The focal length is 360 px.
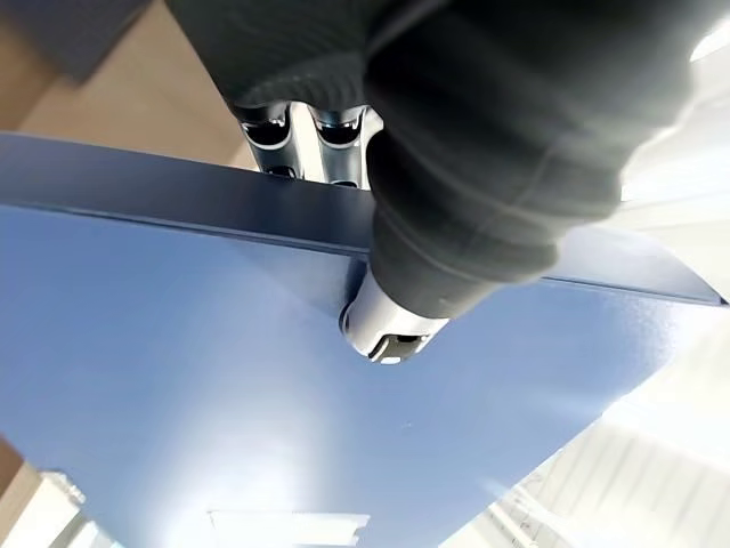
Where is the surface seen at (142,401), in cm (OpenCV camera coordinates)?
(-8.7, 4.0, 13.4)

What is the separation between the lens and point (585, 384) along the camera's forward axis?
141 mm

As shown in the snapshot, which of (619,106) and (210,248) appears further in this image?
(210,248)

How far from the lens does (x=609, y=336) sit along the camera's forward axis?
124 mm

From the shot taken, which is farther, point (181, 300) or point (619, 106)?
point (181, 300)

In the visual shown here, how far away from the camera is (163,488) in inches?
7.22

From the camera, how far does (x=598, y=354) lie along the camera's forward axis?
0.13 meters

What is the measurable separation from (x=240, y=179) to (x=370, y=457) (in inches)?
5.24

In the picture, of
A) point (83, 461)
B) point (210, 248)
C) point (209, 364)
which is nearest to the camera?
point (210, 248)

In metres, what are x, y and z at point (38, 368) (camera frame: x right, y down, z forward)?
(-0.110, 0.024, 0.117)

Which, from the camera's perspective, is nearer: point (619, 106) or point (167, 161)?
point (619, 106)

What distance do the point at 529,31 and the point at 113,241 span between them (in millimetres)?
102

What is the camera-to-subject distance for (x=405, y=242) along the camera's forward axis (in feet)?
0.24

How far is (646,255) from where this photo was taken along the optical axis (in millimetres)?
130

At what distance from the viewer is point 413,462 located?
0.17 meters

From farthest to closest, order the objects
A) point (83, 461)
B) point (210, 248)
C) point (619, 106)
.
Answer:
point (83, 461) → point (210, 248) → point (619, 106)

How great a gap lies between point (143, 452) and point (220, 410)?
0.168ft

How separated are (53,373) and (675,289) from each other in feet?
0.68

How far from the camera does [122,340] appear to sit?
114mm

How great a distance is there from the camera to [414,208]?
6.6 centimetres

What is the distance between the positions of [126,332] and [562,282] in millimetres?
137

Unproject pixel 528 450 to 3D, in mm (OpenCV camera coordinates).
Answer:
(76, 76, 174)

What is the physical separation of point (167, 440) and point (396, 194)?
0.15m
